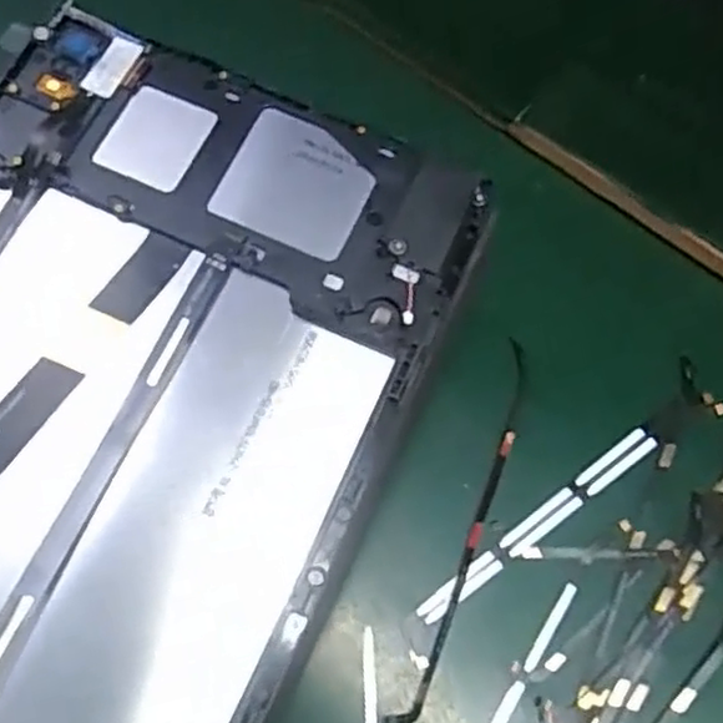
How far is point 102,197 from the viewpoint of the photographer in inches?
9.31

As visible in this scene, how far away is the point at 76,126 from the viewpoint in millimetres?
246

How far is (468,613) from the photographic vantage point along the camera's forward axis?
0.270 meters

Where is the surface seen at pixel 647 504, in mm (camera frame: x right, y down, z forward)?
(98, 49, 286)

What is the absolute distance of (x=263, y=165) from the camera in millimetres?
247

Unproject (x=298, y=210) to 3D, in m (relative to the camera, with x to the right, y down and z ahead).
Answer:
(-0.018, -0.044, 0.244)

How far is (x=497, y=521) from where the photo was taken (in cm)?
28.0

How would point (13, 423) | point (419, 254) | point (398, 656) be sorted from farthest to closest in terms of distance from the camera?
point (398, 656) → point (419, 254) → point (13, 423)

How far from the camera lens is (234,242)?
0.772 ft

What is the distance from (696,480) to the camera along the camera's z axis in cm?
29.1

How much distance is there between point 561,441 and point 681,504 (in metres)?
0.045

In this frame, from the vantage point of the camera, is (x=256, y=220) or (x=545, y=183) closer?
(x=256, y=220)

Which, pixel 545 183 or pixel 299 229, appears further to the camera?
pixel 545 183

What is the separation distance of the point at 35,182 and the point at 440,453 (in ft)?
0.505

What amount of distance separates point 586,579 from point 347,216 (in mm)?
144

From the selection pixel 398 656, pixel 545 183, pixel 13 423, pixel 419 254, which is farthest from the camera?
pixel 545 183

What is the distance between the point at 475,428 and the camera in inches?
11.39

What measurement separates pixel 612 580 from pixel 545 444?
0.050 m

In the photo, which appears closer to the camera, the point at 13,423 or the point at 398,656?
the point at 13,423

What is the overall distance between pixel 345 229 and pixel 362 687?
5.59 inches

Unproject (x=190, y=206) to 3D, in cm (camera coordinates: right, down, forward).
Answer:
(-5.0, -4.5, 24.0)

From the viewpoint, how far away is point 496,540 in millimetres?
278

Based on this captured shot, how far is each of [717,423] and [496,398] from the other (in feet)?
0.264
